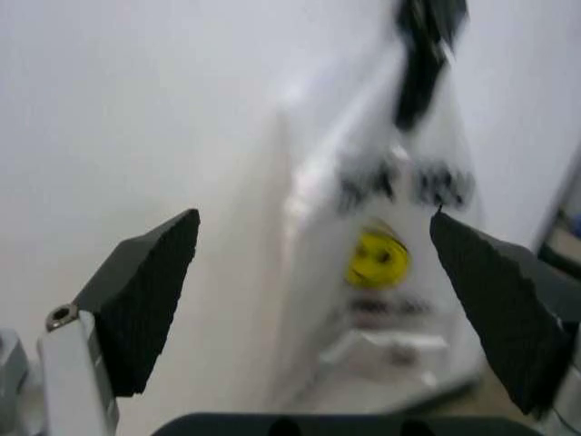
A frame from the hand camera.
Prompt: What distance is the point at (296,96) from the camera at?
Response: 11.7 inches

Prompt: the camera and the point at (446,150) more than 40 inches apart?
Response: no

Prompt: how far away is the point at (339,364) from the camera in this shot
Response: 17.1 inches

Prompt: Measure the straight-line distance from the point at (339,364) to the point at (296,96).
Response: 11.6 inches

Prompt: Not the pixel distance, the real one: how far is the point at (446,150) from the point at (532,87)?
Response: 8.5 inches

